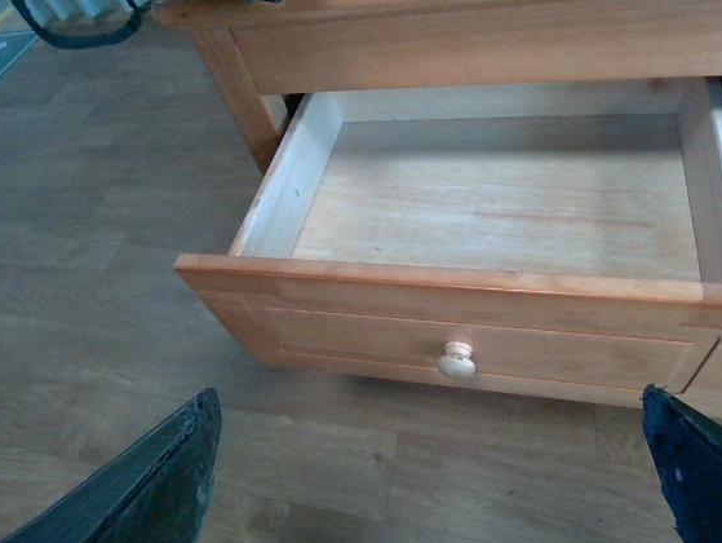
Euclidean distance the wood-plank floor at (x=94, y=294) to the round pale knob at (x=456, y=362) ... 80.7 cm.
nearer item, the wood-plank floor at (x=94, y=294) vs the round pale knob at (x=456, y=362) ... The round pale knob.
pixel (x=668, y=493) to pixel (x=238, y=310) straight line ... 31.6 cm.
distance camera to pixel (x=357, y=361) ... 39.7 cm.
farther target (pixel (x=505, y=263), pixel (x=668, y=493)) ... Pixel (x=505, y=263).
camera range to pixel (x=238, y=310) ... 37.0 cm.
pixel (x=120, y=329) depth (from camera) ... 86.5 cm.
